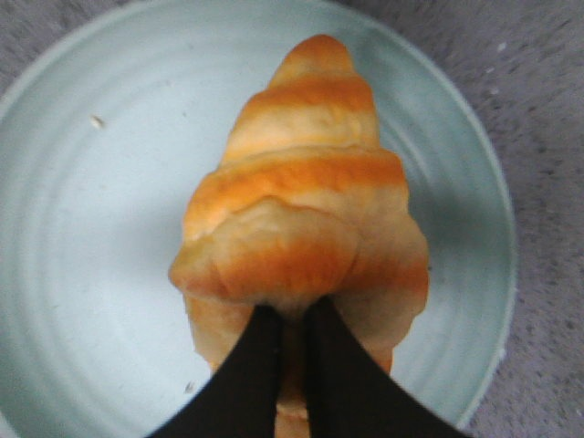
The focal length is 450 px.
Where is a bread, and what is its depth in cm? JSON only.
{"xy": [298, 219], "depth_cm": 10.8}
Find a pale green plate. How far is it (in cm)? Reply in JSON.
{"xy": [100, 362], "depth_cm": 17.3}
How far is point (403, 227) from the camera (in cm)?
12.1
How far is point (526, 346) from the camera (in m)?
0.20
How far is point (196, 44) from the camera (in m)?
0.16
